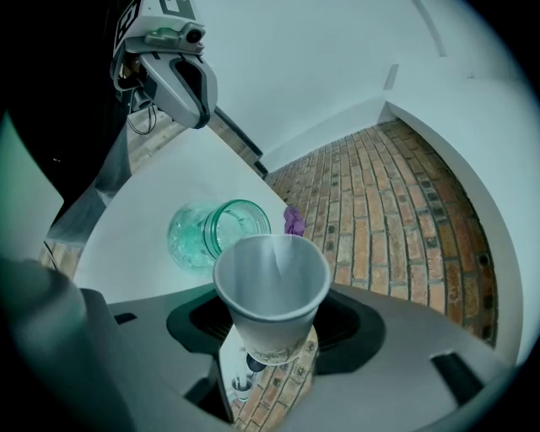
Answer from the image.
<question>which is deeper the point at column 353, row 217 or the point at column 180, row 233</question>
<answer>The point at column 353, row 217</answer>
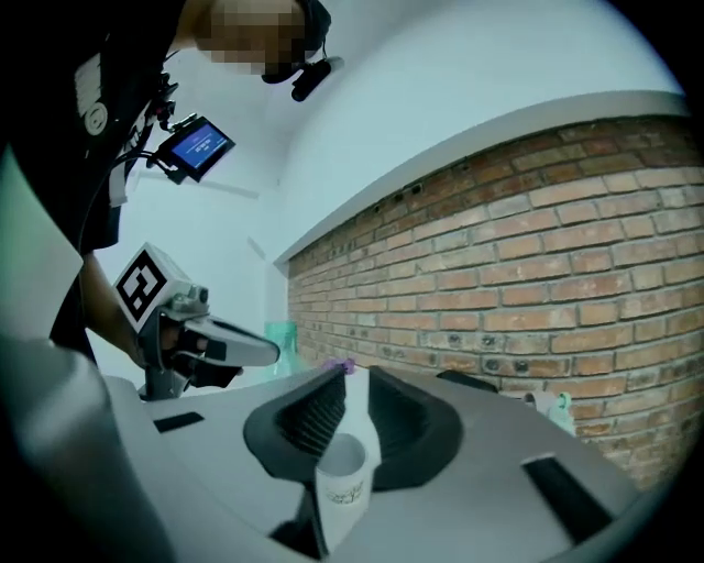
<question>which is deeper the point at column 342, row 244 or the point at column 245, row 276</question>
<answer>The point at column 245, row 276</answer>
